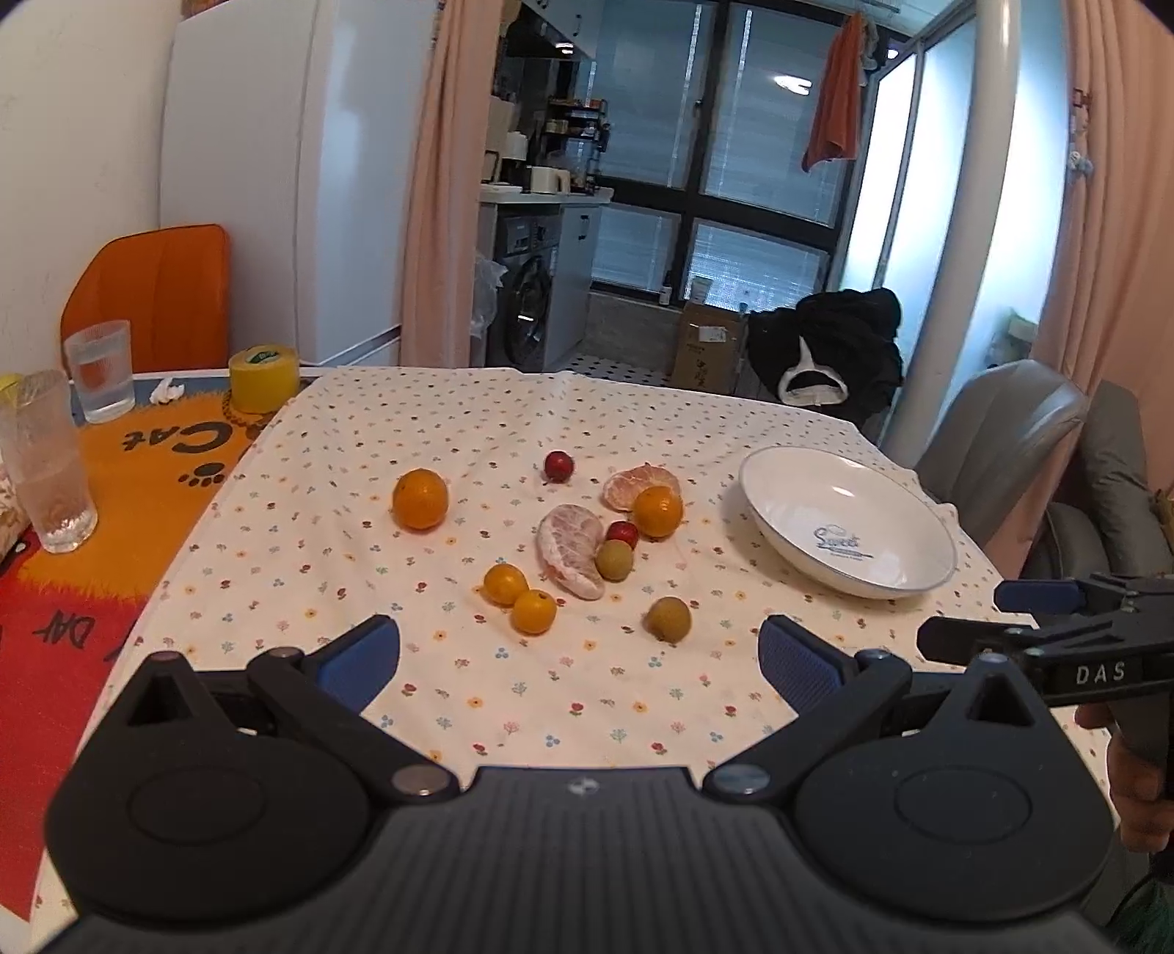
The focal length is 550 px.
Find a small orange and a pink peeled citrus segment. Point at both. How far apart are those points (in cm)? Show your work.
Small orange: pixel (422, 494), depth ≈ 35.9 cm
Pink peeled citrus segment: pixel (569, 531), depth ≈ 37.2 cm
Difference in the image plane ≈ 10.2 cm
Depth difference = 37.2 − 35.9 = 1.3 cm
Distance = √(difference in the image plane² + depth difference²) = √(10.2² + 1.3²) = 10.3 cm
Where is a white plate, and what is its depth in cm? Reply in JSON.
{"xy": [837, 518], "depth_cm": 46.2}
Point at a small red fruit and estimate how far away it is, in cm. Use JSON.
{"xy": [625, 531], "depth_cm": 38.1}
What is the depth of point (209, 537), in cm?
31.7
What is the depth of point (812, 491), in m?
0.481
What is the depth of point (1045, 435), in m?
0.794
